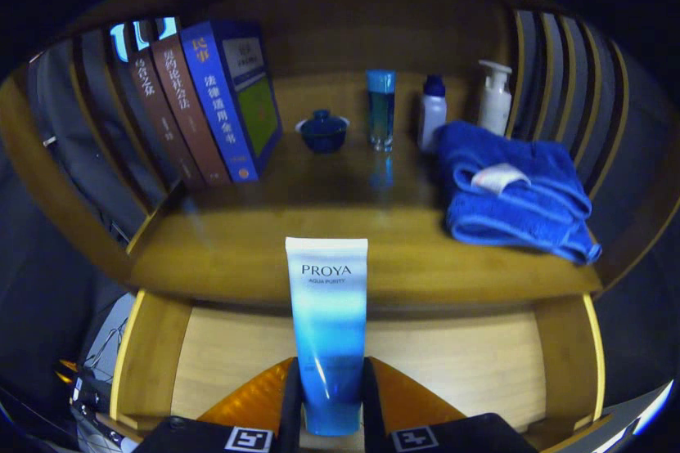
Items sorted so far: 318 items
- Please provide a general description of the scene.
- A gripper holds a cosmetic tube in front of a wooden piece of furniture with an open, apparently empty drawer. On the surface above the drawer are several upright books, a small dark blue lidded pot, a few bottles and a folded blue towel.
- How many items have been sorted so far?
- 318 items.
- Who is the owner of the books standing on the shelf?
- The photo does not show who owns the books, so I cannot tell.
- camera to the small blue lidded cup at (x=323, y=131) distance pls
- 12 inches.
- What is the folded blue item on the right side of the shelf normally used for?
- Drying the body or hands.
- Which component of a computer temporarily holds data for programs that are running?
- Random-access memory (RAM).
